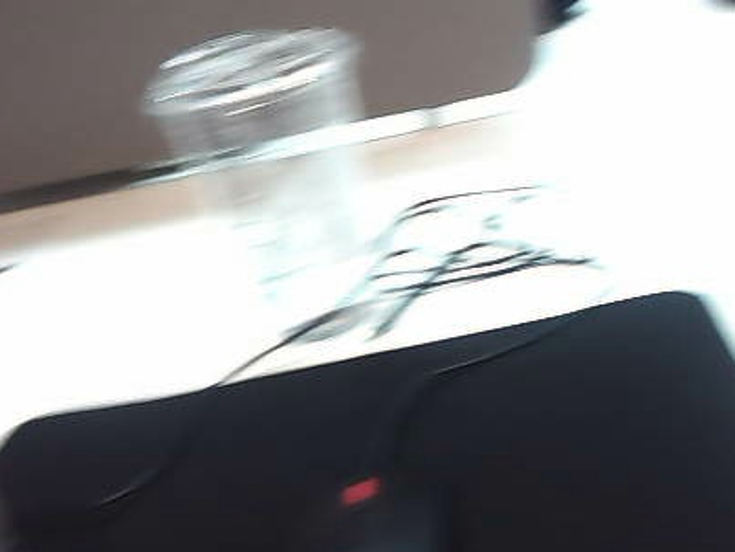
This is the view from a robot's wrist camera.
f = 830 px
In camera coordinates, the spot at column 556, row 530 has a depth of 29.0 centimeters.
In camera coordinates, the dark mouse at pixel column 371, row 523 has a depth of 28.4 centimeters.
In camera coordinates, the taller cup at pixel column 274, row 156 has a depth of 38.9 centimeters.
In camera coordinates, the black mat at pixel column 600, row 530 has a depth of 28.4 centimeters.
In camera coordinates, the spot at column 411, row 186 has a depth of 61.8 centimeters.
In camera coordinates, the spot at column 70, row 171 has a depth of 75.5 centimeters.
